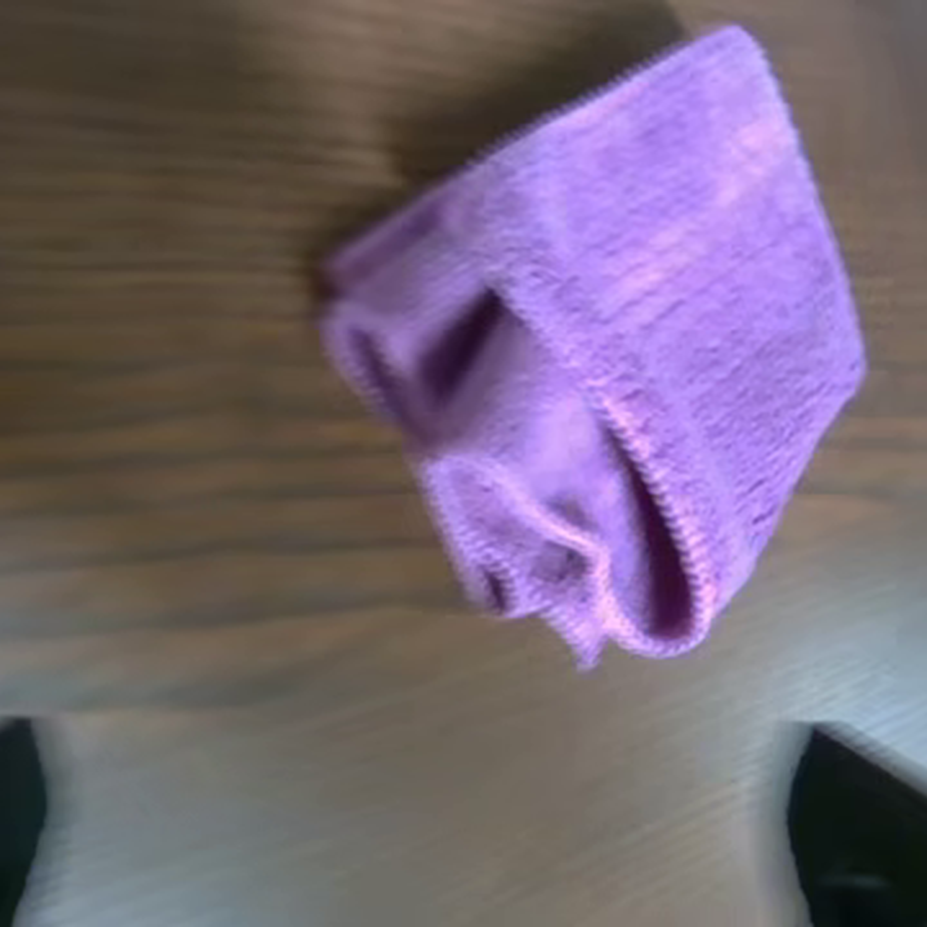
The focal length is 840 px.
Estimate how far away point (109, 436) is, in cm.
18.5
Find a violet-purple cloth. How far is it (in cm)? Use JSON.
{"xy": [593, 325], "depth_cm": 18.3}
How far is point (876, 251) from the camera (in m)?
0.316
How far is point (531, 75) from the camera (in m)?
0.238
